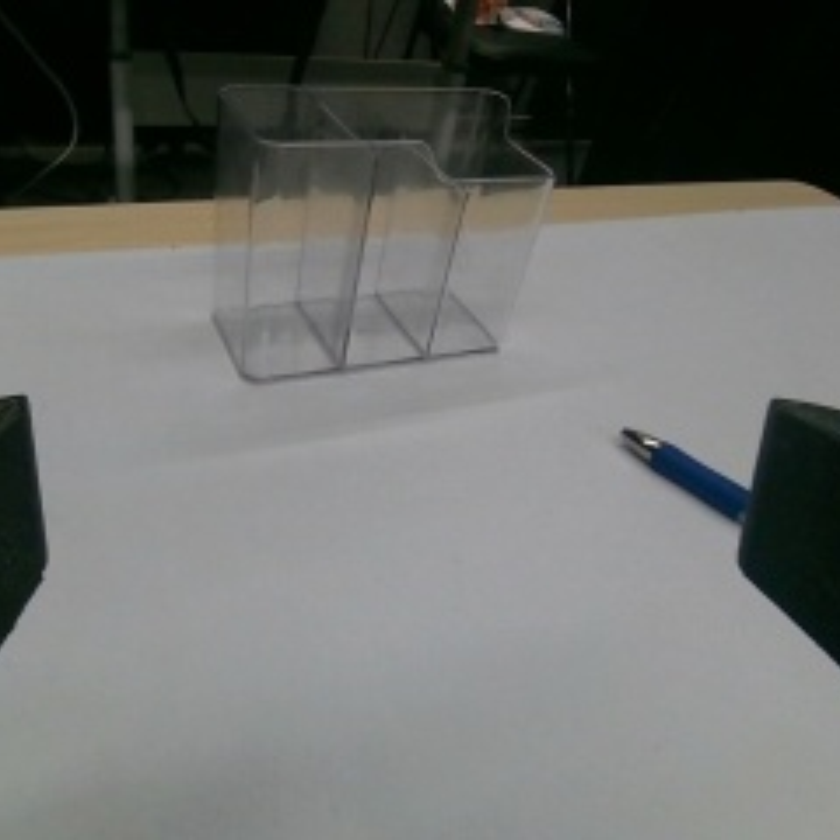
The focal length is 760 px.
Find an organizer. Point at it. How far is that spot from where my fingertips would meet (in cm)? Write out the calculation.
Where the fingertips would meet: at (410, 433), depth ≈ 11.2 cm
Organizer: at (383, 194), depth ≈ 29.3 cm
Ahead = object depth - fingertip depth = 29.3 - 11.2 = 18.1 cm
Right of the fingertips ≈ 0.6 cm
Down from the fingertips ≈ -8.9 cm
Total distance = √(ahead² + right² + down²) = √(18.1² + 0.6² + (-8.9)²) = 20.2 cm
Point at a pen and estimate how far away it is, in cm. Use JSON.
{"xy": [673, 463], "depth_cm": 30.0}
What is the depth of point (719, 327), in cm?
41.4
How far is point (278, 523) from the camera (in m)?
0.263
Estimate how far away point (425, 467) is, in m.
0.294
